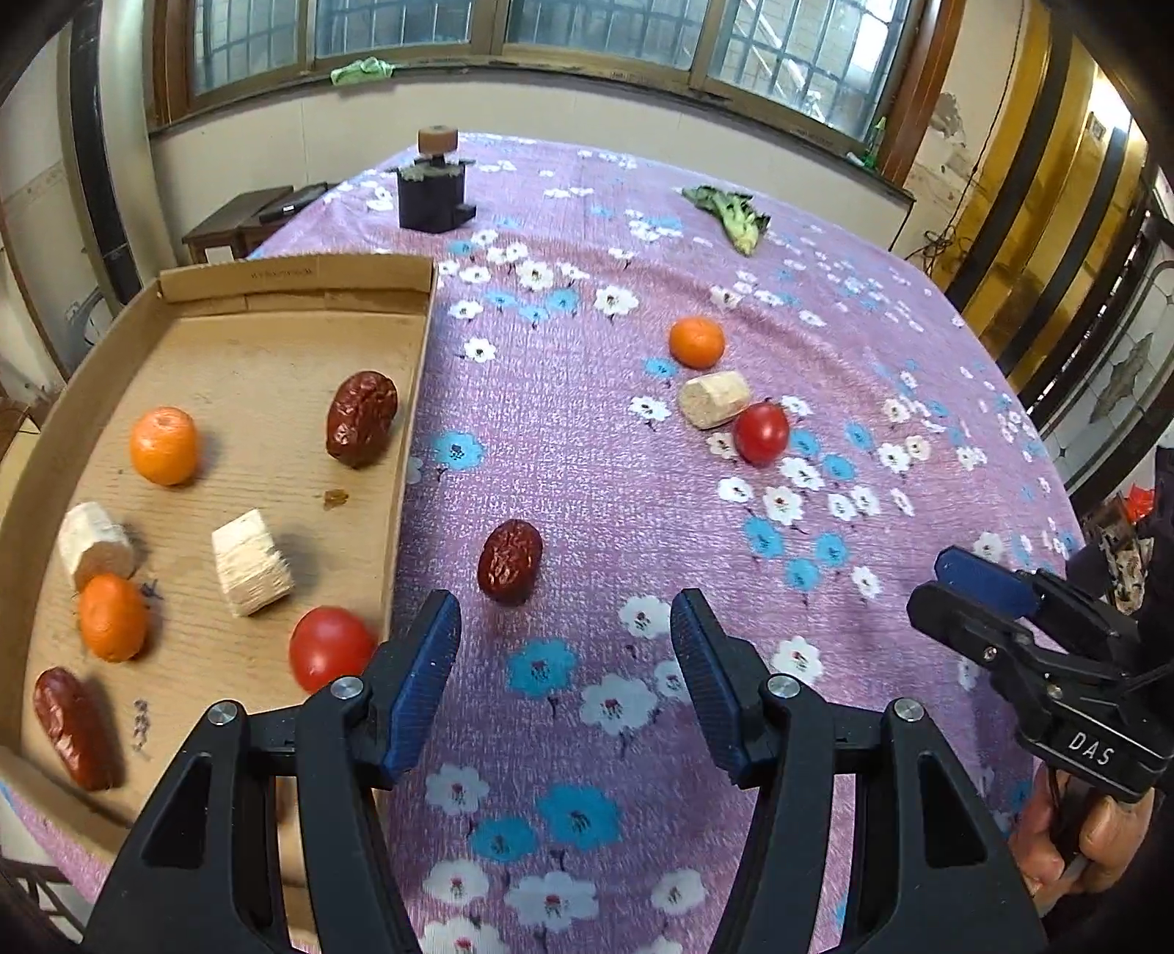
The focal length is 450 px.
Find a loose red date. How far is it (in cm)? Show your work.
Position in the image: (509, 563)
Edge pixels: (496, 602), (523, 520)
Size in pixels = √((523 - 496)² + (602 - 520)²) = 86 px
True size ≈ 3.1 cm
Distance = focal length × true size / size in pixels = 450 × 3.1 / 86 = 16.2 cm
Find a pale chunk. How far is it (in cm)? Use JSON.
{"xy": [714, 400], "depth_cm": 21.2}
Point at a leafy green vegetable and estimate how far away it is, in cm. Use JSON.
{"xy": [729, 213], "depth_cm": 42.0}
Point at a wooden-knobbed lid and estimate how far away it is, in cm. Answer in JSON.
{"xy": [438, 141], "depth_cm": 27.4}
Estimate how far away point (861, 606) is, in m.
0.178
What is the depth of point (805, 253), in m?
0.443
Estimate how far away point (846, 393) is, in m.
0.268
